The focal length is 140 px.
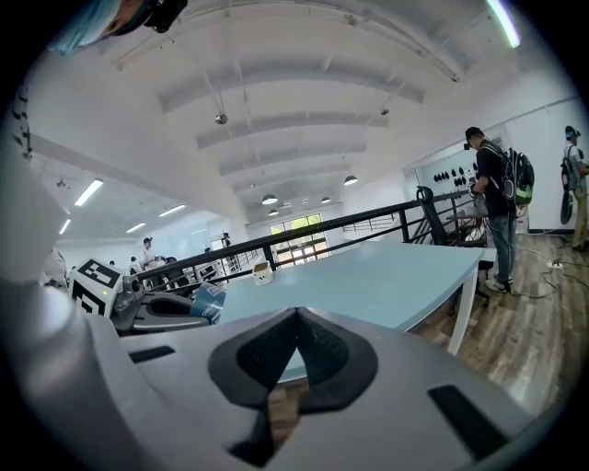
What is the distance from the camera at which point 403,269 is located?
48.6 cm

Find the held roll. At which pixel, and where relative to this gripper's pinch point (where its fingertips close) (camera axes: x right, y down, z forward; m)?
[209, 301], offset (-0.128, 0.045, 0.078)

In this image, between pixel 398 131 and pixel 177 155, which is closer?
pixel 177 155

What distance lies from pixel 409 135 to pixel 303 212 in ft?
16.94

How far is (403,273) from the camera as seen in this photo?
0.45m

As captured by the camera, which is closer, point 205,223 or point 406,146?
point 406,146

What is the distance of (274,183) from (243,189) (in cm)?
128.3

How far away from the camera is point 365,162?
5.12 metres

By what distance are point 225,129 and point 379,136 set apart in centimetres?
501.4

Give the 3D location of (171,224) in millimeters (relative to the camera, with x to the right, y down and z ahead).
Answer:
(-4854, -547, 4332)

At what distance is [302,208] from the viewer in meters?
6.48

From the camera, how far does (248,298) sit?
61.6 cm

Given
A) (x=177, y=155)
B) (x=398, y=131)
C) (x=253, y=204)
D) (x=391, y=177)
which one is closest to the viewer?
(x=177, y=155)

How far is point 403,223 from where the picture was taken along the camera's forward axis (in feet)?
4.10

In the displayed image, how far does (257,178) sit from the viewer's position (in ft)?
16.44

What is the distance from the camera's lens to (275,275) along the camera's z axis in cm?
85.4

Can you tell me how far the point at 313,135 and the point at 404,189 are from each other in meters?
3.56

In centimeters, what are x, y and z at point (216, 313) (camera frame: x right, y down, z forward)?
(-12.4, 11.7, 18.4)
